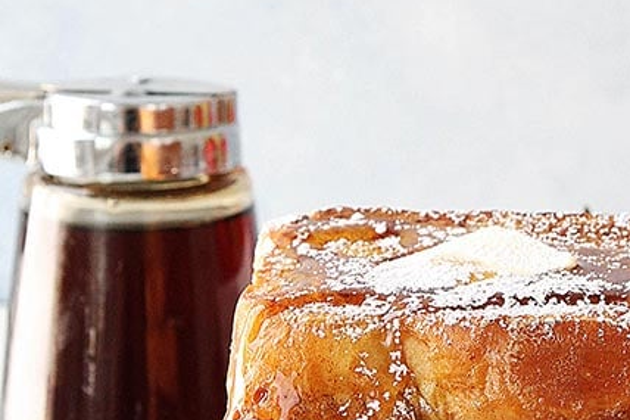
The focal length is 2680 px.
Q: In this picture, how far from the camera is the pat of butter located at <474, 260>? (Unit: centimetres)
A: 56.8cm
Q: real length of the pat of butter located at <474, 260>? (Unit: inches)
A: 1.6in
